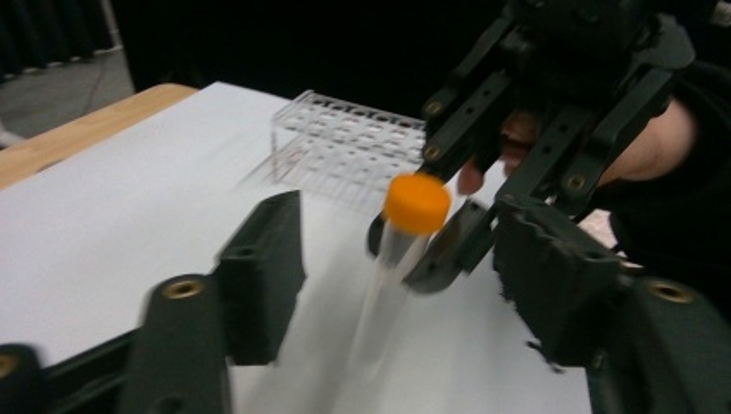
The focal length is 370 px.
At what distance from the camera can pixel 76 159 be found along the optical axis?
378mm

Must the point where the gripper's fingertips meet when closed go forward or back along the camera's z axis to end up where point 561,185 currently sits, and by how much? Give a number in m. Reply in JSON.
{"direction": "forward", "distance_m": 0.018}

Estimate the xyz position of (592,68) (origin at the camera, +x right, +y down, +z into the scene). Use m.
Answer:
(0.088, -0.054, 0.143)

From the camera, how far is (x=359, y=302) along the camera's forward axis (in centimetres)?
28.1

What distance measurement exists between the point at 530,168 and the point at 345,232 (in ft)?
0.731

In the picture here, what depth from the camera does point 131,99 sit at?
21.07 inches

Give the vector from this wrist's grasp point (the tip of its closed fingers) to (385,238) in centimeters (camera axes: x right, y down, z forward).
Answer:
(-0.3, 0.4, 1.8)

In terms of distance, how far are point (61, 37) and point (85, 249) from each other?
2286 mm

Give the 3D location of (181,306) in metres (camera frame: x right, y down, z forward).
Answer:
(-0.032, 0.017, 0.065)

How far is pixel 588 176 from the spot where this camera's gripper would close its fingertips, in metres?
0.072

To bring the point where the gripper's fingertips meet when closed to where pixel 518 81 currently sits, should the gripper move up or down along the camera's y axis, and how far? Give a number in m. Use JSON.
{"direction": "up", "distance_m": 0.060}

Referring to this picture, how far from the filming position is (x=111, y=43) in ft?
7.158

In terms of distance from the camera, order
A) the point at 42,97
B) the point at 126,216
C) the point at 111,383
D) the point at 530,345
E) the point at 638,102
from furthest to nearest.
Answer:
the point at 42,97 → the point at 126,216 → the point at 530,345 → the point at 638,102 → the point at 111,383

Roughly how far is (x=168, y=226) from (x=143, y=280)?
5.9cm

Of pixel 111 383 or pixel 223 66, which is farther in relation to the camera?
pixel 223 66

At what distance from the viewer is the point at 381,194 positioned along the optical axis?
1.276ft

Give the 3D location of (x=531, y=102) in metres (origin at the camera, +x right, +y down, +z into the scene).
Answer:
(0.073, -0.046, 0.162)

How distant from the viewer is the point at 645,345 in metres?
0.060

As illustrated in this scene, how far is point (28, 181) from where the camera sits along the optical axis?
343mm

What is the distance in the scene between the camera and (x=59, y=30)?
1.890m

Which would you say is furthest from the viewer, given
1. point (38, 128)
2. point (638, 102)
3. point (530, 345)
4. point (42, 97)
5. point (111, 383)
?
point (42, 97)

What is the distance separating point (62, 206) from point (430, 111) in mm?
335

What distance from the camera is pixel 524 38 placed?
6.20 inches

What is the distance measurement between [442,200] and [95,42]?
2.673 metres

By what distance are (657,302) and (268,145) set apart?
1.389 feet

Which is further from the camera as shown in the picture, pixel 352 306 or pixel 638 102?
pixel 352 306
